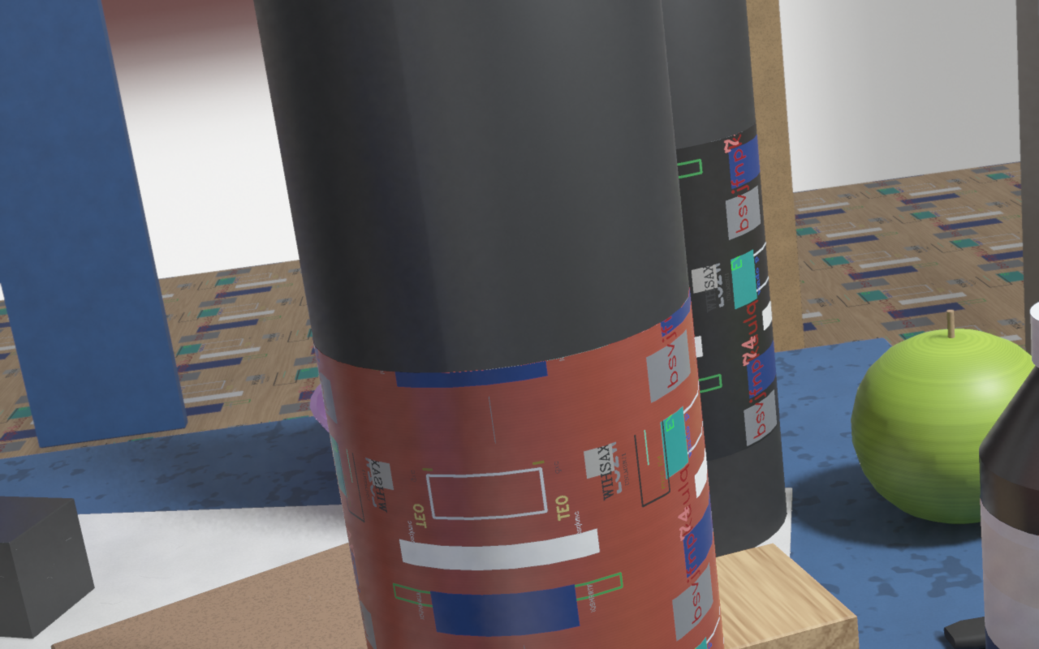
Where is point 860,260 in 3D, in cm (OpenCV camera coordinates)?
(96.0, -18.2, 415.0)

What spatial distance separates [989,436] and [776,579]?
75 mm

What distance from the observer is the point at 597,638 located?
322 mm

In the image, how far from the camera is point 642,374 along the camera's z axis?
0.314m

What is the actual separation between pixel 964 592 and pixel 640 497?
230mm

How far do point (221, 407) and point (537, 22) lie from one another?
11.256ft

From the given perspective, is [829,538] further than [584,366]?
Yes

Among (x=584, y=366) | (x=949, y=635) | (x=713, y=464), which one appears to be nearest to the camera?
(x=584, y=366)

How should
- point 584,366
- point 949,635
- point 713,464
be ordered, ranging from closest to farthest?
point 584,366, point 949,635, point 713,464

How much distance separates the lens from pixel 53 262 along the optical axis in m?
3.374

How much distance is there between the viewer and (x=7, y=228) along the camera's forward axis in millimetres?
3346

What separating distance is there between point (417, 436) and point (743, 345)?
24.3 cm

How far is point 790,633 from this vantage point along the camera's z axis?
0.397m

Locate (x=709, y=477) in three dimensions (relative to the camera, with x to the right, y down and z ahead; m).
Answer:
(0.069, 0.056, 0.535)

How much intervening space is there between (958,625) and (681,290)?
21.0cm

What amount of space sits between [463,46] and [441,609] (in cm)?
12.3

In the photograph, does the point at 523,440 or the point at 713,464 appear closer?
the point at 523,440

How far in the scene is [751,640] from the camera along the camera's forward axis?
1.297 feet

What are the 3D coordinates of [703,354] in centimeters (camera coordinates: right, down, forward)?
(6.5, 1.0, 52.1)

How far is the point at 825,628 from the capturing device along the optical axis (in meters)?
0.399

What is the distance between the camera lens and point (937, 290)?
379.1cm

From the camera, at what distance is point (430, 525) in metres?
0.317
